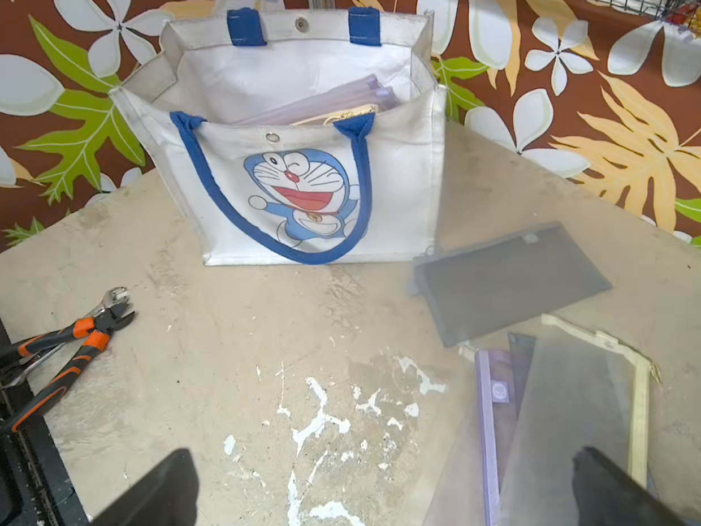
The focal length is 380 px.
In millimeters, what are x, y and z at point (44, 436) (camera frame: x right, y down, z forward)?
(-320, 170, 436)

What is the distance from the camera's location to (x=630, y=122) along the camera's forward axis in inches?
18.88

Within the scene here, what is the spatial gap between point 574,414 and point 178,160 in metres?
0.458

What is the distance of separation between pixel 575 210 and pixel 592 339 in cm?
21.6

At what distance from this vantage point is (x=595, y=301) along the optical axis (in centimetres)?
45.4

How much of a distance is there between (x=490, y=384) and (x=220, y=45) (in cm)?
47.4

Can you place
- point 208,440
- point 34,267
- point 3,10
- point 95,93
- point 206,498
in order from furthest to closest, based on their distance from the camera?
1. point 95,93
2. point 34,267
3. point 3,10
4. point 208,440
5. point 206,498

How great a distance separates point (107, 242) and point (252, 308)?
0.847 ft

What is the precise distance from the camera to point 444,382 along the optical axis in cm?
41.8

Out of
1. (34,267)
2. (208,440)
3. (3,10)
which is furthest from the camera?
(34,267)

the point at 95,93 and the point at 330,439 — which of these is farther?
the point at 95,93

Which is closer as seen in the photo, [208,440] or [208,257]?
[208,440]

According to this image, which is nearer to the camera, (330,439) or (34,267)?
(330,439)

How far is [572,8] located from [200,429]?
645 millimetres

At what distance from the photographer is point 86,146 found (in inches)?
25.29

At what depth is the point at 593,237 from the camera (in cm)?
51.0

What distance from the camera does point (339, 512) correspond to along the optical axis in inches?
14.27

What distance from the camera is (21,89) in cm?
55.0

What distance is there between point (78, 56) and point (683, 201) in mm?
870

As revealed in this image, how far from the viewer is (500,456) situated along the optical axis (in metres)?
0.352

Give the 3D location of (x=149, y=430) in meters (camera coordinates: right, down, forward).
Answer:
(-0.210, 0.164, 0.426)

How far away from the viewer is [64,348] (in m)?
0.483

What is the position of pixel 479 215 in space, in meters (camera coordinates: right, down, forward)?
(0.194, -0.067, 0.552)
